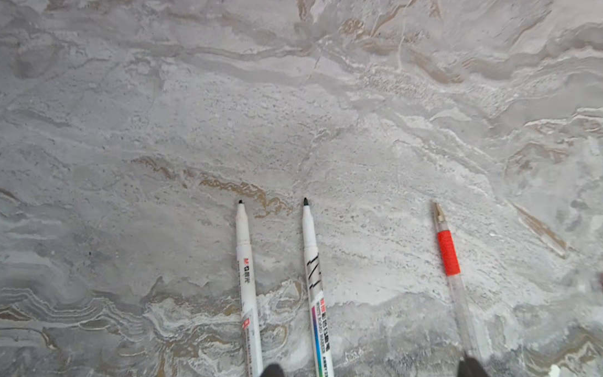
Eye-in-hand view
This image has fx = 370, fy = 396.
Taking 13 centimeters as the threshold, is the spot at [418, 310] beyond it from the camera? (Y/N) Y
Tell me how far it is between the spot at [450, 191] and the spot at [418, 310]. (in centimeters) 8.9 centimeters
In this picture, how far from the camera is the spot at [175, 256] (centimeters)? 27.8 centimeters
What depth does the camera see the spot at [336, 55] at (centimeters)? 33.3 centimeters
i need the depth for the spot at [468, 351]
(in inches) 9.3 inches
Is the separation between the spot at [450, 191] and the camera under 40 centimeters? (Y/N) Y
